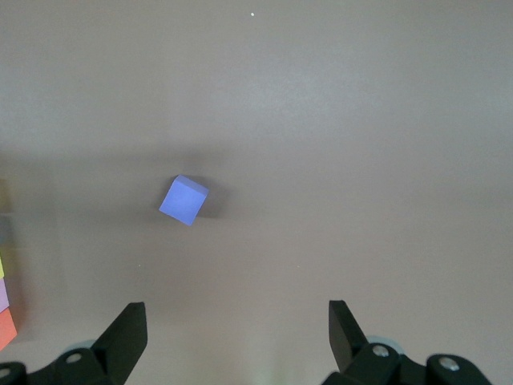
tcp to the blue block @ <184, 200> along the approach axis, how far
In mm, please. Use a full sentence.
The remaining forward travel before the fingers are even with the blue block @ <184, 200> is 363 millimeters.

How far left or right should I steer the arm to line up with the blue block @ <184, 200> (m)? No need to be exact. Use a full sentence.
Compared with the fingertips, the blue block @ <184, 200> sits off to the side by 0.11 meters to the left.

